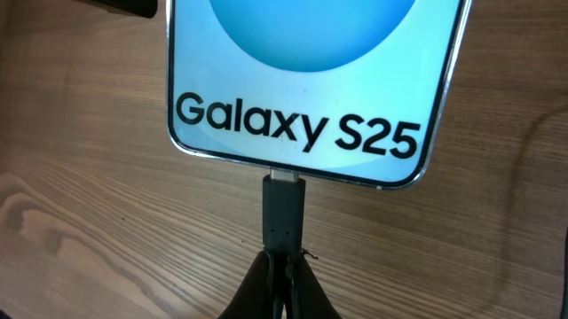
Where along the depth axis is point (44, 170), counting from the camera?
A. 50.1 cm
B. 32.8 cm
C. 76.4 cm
A
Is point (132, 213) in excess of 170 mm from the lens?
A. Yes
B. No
A
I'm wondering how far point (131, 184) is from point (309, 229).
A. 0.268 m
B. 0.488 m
A
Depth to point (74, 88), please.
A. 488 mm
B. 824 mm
A
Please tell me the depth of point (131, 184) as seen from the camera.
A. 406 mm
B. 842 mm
A
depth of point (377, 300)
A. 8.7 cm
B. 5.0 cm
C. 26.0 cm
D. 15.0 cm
C
